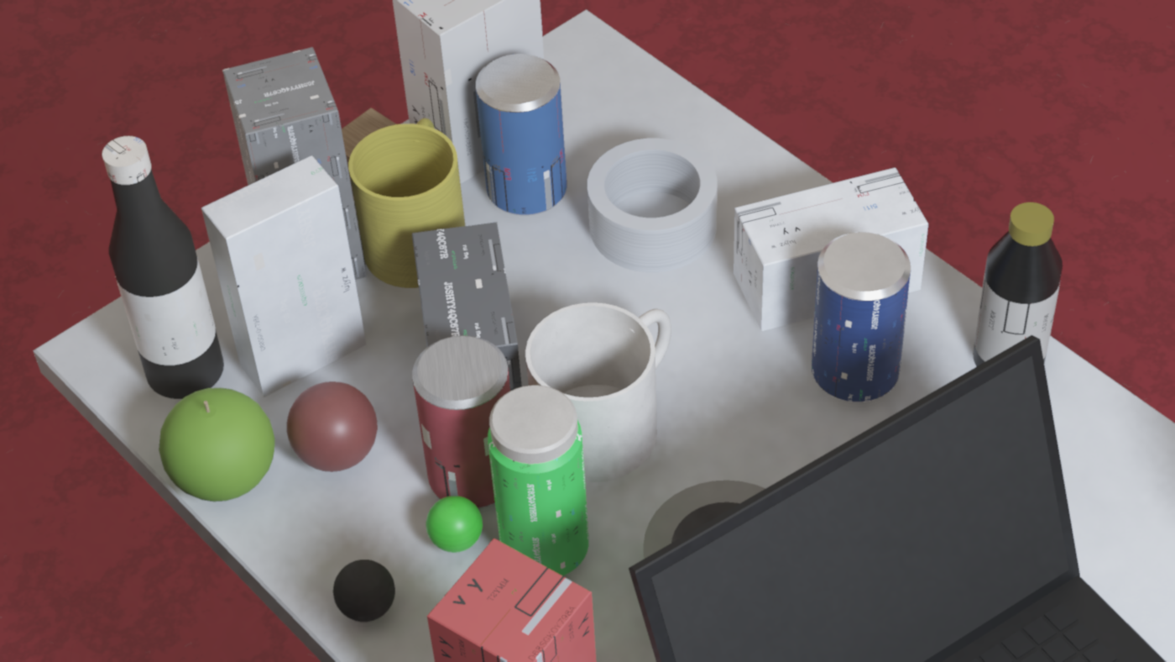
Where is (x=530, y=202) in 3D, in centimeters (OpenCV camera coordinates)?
(-4.5, -10.3, 172.5)

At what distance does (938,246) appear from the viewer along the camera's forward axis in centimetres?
287.7

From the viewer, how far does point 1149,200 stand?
9.575 ft

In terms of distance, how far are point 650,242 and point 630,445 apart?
0.20m

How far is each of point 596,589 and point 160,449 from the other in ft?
1.07

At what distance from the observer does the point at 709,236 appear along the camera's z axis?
66.95 inches

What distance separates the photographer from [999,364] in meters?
1.37

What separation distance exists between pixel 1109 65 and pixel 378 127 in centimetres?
165.6

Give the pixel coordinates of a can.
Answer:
[859,316]

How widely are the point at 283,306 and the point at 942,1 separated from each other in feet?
6.10

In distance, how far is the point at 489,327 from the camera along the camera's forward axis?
5.089 feet

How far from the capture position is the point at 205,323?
159.1 cm

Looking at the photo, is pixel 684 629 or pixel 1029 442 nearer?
pixel 684 629

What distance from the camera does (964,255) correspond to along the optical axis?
2.86 metres

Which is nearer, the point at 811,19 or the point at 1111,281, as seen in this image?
the point at 1111,281

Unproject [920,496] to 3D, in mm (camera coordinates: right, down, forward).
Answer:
(213, 106, 1375)

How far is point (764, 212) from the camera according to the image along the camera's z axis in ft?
5.34

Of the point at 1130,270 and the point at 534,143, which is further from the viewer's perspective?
the point at 1130,270
